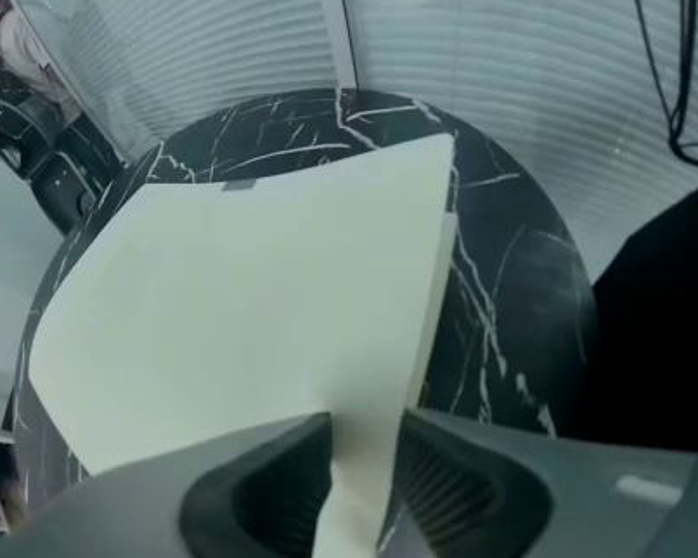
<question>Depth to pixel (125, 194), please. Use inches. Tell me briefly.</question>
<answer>The z-distance from the camera to pixel (125, 194) is 14.5 in.</answer>
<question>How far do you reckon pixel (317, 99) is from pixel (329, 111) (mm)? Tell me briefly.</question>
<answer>distance from pixel (317, 99) to pixel (329, 111) is roughly 51 mm</answer>
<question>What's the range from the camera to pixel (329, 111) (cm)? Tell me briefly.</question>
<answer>Pixel (329, 111) lies at roughly 34.1 cm from the camera.</answer>
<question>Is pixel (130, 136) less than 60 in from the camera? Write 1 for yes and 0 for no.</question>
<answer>1</answer>
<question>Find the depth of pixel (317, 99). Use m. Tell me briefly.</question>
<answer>The distance between the lens and pixel (317, 99) is 0.364 m.</answer>
